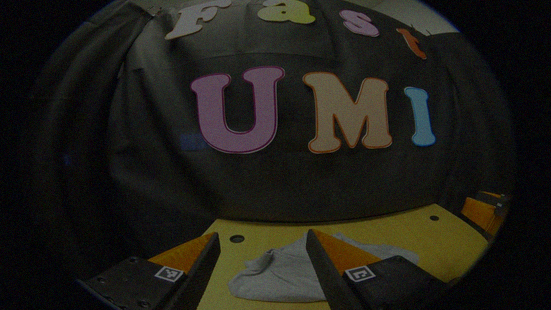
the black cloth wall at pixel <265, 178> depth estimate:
546 millimetres
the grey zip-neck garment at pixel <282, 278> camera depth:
319 millimetres
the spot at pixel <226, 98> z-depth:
491 millimetres
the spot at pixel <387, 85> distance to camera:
487 millimetres
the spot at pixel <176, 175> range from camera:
524 millimetres
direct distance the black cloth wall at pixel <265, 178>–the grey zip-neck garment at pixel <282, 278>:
355 millimetres
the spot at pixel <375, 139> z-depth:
508 millimetres
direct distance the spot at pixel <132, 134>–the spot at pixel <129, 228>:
449 millimetres
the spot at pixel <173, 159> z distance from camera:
513 millimetres
